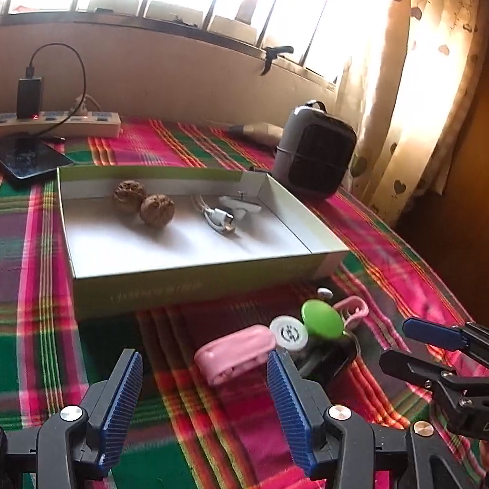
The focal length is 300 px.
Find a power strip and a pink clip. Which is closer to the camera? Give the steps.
Power strip: pixel (98, 124), depth ≈ 38.4 cm
Pink clip: pixel (229, 356), depth ≈ 15.6 cm
Comparison: 15.6 < 38.4
Closer to the camera: pink clip
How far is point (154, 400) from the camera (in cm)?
14.7
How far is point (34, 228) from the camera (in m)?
0.216
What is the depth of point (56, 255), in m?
0.200
